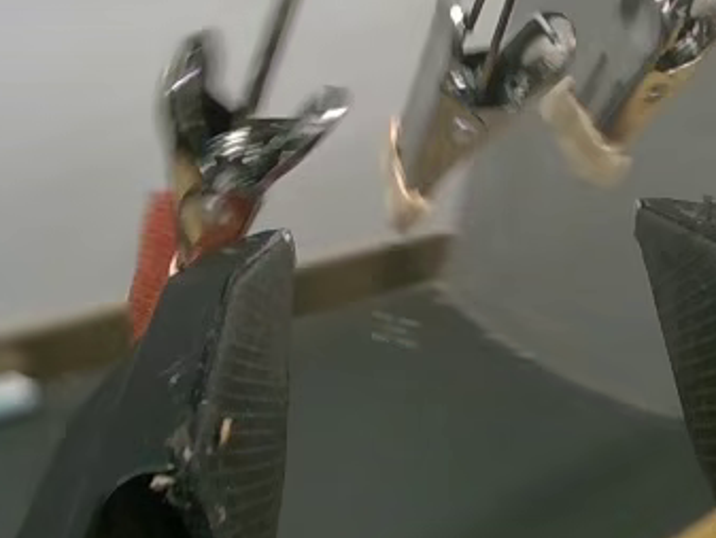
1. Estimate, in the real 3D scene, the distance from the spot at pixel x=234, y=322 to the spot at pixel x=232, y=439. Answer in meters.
0.011 meters
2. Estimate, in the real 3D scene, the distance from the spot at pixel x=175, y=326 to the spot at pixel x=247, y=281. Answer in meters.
0.009 meters
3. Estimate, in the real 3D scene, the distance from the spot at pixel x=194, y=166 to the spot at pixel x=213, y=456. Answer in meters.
0.084 meters
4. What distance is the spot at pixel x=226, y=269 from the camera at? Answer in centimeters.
8.7 centimeters
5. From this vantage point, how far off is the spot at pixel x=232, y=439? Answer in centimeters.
7.5 centimeters
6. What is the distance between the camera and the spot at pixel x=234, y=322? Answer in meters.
0.080 meters
